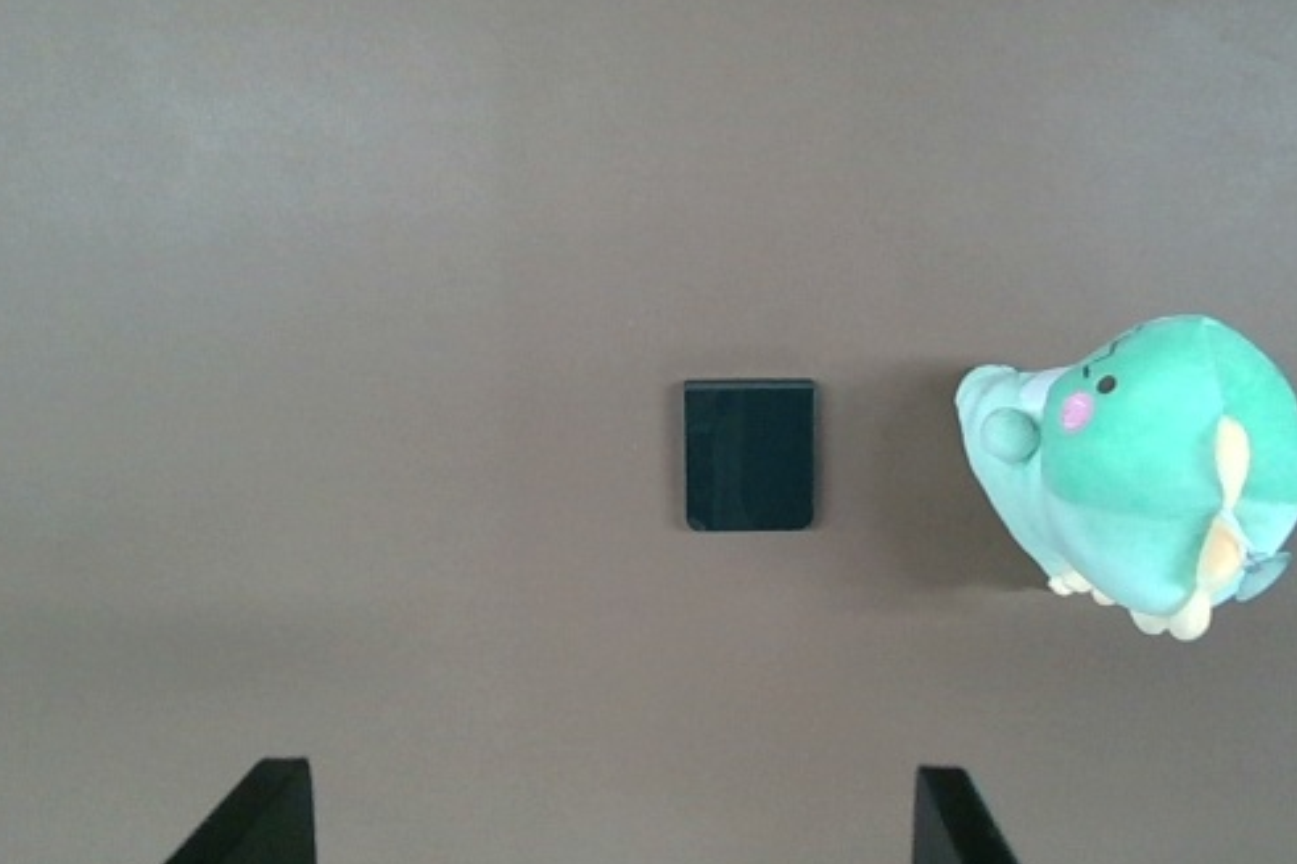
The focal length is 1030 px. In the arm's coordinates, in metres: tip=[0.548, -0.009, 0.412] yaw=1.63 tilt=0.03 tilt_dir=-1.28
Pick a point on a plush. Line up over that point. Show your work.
Plush: pixel (1145, 468)
Where the gripper would land: (688, 435)
Error right in the picture: about 0.184 m
Error up in the picture: about 0.008 m (measured parallel to the ground, though from here the point appears below the landing spot)
Picture right, in the arm's axes = (cos(yaw), sin(yaw)) = (cos(1.63), sin(1.63)) = (-0.059, 0.998)
Picture up, in the arm's axes = (-sin(yaw), cos(yaw)) = (-0.998, -0.059)
Move = error right * picture right + error up * picture up = 0.184 * (-0.059, 0.998) + 0.008 * (-0.998, -0.059) = (-0.019, 0.183) m
Goal = tip + move = (0.548, -0.009) + (-0.019, 0.183) = (0.529, 0.174) m
Distance to move = sqrt((-0.019)^2 + 0.183^2) = 0.184 m
Lined up already (within 0.02 m)? 0.184 >= 0.02, so no
